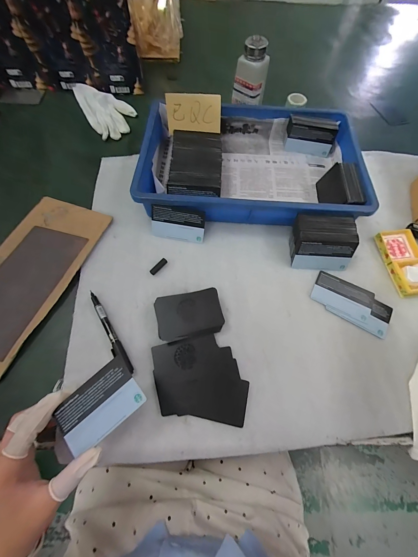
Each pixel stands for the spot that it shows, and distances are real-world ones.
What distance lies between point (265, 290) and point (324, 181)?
0.764 ft

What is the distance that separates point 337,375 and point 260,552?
0.786ft

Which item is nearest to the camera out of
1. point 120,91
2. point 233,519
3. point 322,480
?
point 233,519

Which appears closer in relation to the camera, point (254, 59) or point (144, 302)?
point (144, 302)

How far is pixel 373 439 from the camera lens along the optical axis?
0.979 feet

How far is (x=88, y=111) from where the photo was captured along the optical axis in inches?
20.09

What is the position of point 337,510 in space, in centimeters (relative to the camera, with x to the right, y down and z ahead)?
(45.1, 81.4, 85.7)

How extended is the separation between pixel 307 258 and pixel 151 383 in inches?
11.33

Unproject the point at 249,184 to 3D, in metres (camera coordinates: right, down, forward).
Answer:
(0.074, -0.174, 0.453)

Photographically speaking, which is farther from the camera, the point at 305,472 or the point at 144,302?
the point at 305,472

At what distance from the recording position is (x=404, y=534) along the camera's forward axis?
2.726 feet

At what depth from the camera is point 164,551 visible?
243mm

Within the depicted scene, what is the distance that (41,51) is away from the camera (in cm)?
48.0

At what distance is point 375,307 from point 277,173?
0.285 meters

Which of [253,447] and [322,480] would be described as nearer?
[253,447]

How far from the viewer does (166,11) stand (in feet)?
1.803

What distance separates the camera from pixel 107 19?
1.462 ft

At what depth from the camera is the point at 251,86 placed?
18.73 inches

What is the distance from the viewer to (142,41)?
587 mm

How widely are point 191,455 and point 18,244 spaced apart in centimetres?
39.8

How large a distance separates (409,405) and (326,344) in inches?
4.57

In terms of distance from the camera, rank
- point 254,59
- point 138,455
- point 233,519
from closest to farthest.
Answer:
point 138,455
point 233,519
point 254,59

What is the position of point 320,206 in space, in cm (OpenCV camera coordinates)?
(16.7, -10.8, 36.8)
